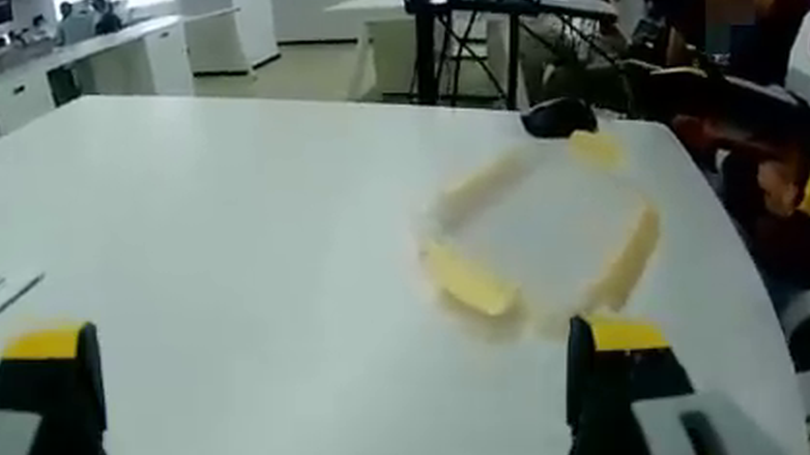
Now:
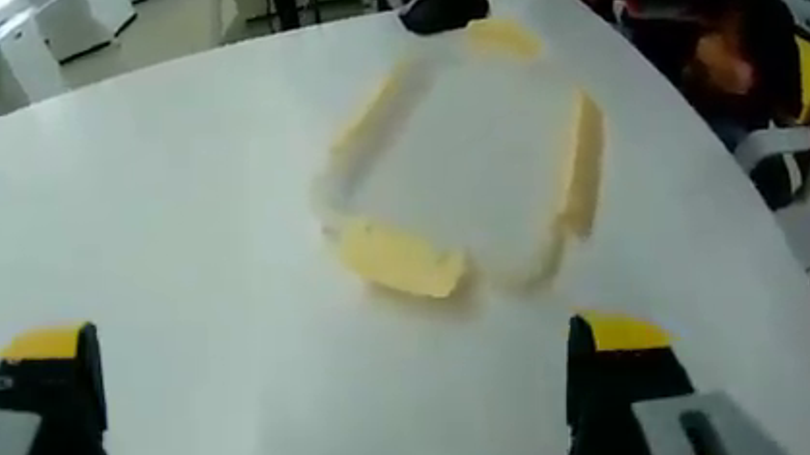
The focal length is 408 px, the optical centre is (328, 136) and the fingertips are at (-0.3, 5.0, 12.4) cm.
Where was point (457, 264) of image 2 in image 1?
[510, 293]
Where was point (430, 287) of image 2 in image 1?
[487, 302]
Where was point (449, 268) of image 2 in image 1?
[504, 294]
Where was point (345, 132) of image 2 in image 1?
[451, 188]
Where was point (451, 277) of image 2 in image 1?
[504, 300]
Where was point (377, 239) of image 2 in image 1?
[457, 264]
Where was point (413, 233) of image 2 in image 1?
[486, 267]
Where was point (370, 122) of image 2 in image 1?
[473, 187]
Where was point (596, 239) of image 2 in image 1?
[624, 311]
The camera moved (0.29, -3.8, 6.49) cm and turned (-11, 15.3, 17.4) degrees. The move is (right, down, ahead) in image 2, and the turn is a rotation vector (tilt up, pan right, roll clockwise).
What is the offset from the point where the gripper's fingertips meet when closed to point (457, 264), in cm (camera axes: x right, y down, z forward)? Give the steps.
Same point in image 1: (510, 293)
Lens distortion: large, but it mostly cancels out here
With the camera's turn undone = (510, 293) rotated by (11, -15.3, -17.4) degrees = (409, 162)
Parallax in y = 162 - 264 = -102 px
Pixels from centre = 162 - 136 = 26 px
Depth = (focal length * move down - pixels from centre * move ahead) / parallax = (408 * (-3.8) - 26 * 6.49) / (-102) = (-1550.4 - 168.74) / (-102) = -1719.14 / (-102) = 16.9 cm
Right of the camera ≈ 5.7 cm
Down from the camera ≈ 5.7 cm
Offset = (right, down, depth) - fingertips = (5.7, 5.7, 16.9) - (-0.3, 5.0, 12.4) = (6.0, 0.7, 4.5) cm
Is that point where the fingertips would close? no
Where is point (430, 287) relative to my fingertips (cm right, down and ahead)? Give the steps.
Same point in image 1: (487, 302)
Lens distortion: large, but it mostly cancels out here
With the camera's turn undone = (487, 302) rotated by (11, -15.3, -17.4) degrees = (393, 176)
Parallax in y = 176 - 287 = -111 px
Pixels from centre = 176 - 136 = 40 px
Depth = (focal length * move down - pixels from centre * move ahead) / parallax = (408 * (-3.8) - 40 * 6.49) / (-111) = (-1550.4 - 259.6) / (-111) = -1810 / (-111) = 16.3 cm
Right of the camera ≈ 4.4 cm
Down from the camera ≈ 6.5 cm
Offset = (right, down, depth) - fingertips = (4.4, 6.5, 16.3) - (-0.3, 5.0, 12.4) = (4.7, 1.5, 3.9) cm
Is that point where the fingertips would close? no
